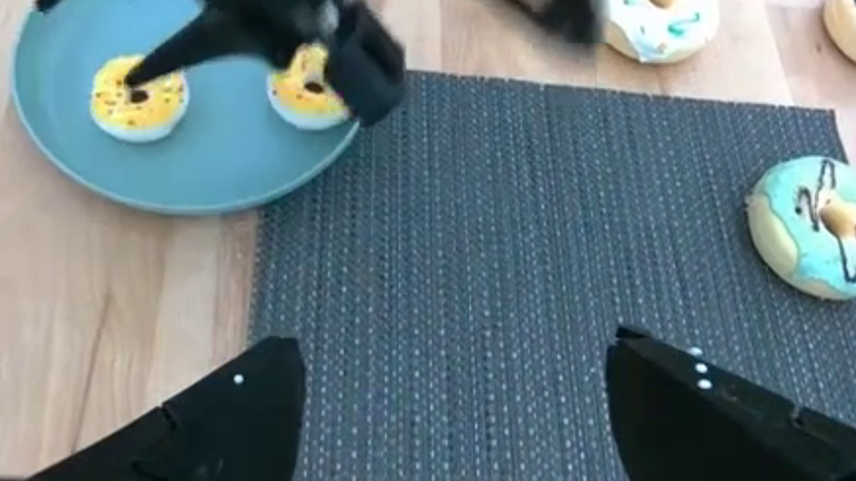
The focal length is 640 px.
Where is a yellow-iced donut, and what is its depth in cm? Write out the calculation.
Location: (136, 112)
Edge pixels: (94, 81), (180, 120)
Size in pixels = √((180 − 94)² + (120 − 81)²) = 94 px
True size ≈ 4.9 cm
Distance from the camera = focal length × true size / size in pixels = 640 × 4.9 / 94 = 33.4 cm
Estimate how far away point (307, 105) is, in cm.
32.7
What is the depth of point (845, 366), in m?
0.336
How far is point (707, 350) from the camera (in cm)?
32.8
